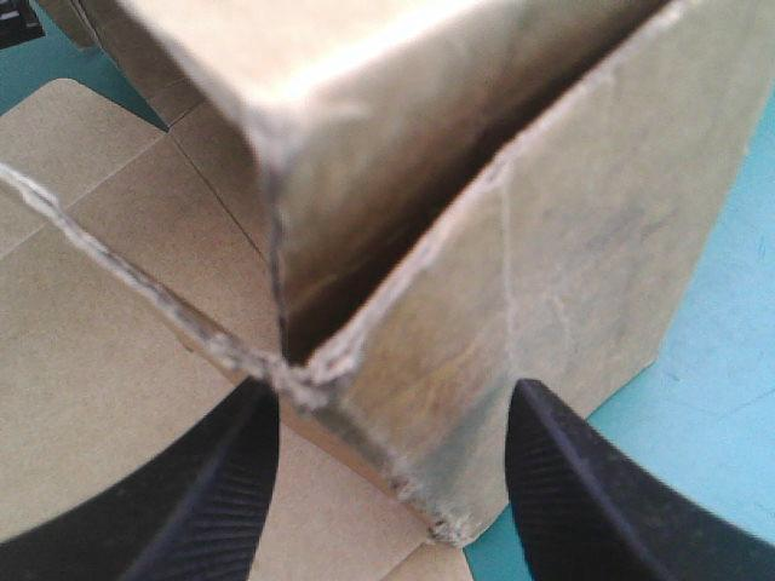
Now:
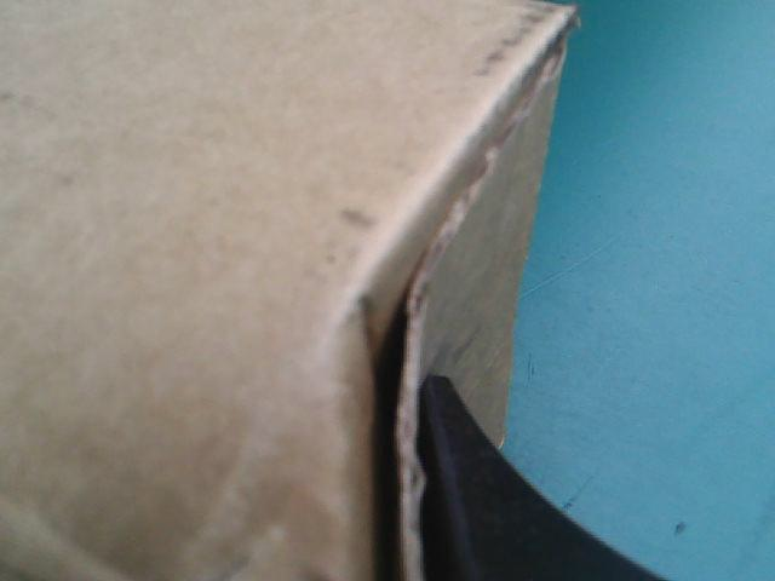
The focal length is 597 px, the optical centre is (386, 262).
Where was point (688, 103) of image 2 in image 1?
out of view
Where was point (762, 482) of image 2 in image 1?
out of view
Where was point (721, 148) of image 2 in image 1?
out of view
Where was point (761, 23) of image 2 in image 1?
out of view
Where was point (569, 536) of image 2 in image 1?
on the gripper
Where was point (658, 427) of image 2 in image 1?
out of view
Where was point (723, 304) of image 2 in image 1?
out of view
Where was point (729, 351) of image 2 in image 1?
out of view
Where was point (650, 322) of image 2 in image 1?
out of view
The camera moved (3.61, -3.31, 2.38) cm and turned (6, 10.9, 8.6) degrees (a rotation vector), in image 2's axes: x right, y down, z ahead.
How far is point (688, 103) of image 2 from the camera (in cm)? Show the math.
Match in image 1: out of view, so can't triangulate
Depth by eye ≈ 29.0 cm
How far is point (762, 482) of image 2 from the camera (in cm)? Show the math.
Match in image 1: out of view, so can't triangulate
Depth by eye ≈ 20.9 cm
